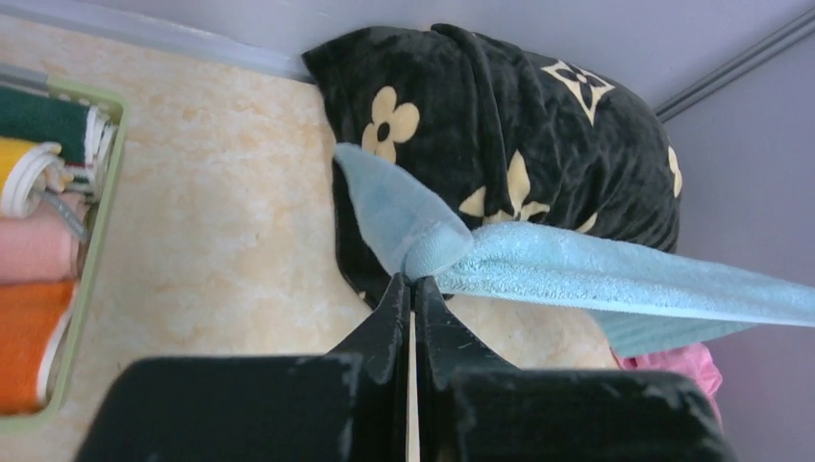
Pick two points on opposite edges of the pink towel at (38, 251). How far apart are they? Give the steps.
Actual span ≈ 6.0 cm
Opposite edges: (37, 207), (40, 281)
Apparent span = √((40 - 37)² + (281 - 207)²) = 74 px
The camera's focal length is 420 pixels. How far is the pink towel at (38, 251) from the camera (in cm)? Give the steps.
Distance = focal length × actual span / apparent span = 420 × 6.0 / 74 = 34.1 cm
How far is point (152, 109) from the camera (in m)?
0.49
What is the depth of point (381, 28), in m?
0.58
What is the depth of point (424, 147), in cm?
49.3
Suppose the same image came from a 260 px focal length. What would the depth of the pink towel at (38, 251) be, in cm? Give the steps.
Distance = focal length × actual span / apparent span = 260 × 6.0 / 74 = 21.1 cm
